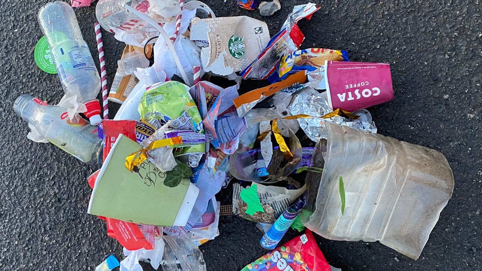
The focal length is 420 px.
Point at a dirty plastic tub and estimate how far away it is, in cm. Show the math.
Position in the image: (377, 189)
Edge pixels: (307, 174), (446, 203)
Apparent size = √((446 − 307)² + (203 − 174)²) = 142 px
True size ≈ 21.2 cm
Depth = focal length × true size ÷ apparent size = 420 × 21.2 ÷ 142 = 62.7 cm
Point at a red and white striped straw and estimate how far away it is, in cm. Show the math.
Position in the image: (102, 70)
Edge pixels: (98, 23), (107, 119)
Apparent size = √((107 − 98)² + (119 − 23)²) = 96 px
True size ≈ 17.9 cm
Depth = focal length × true size ÷ apparent size = 420 × 17.9 ÷ 96 = 78.3 cm
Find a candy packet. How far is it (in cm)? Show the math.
Position in the image: (293, 256)
Edge pixels: (241, 270), (321, 251)
Apparent size = √((321 − 241)² + (270 − 251)²) = 82 px
True size ≈ 14.3 cm
Depth = focal length × true size ÷ apparent size = 420 × 14.3 ÷ 82 = 73.2 cm
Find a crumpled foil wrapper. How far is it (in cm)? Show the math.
Position in the image: (320, 109)
Edge pixels: (290, 104), (375, 132)
Apparent size = √((375 − 290)² + (132 − 104)²) = 89 px
True size ≈ 14.8 cm
Depth = focal length × true size ÷ apparent size = 420 × 14.8 ÷ 89 = 69.8 cm
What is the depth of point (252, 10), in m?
0.769
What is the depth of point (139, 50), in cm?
75.2
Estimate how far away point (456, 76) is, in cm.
70.0
